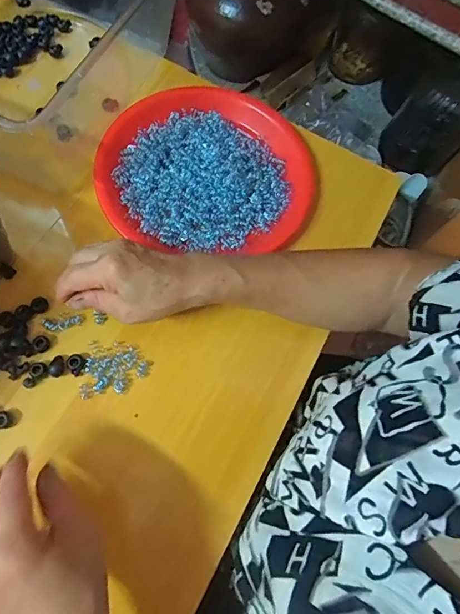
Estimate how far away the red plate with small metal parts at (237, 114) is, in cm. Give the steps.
Edges: (92, 170), (316, 170)
True size ≈ 24.8 cm
Apparent size = 316 - 92 = 224 px
Focal length ≈ 420 px
Depth = focal length × true size / apparent size = 420 × 24.8 / 224 = 46.5 cm
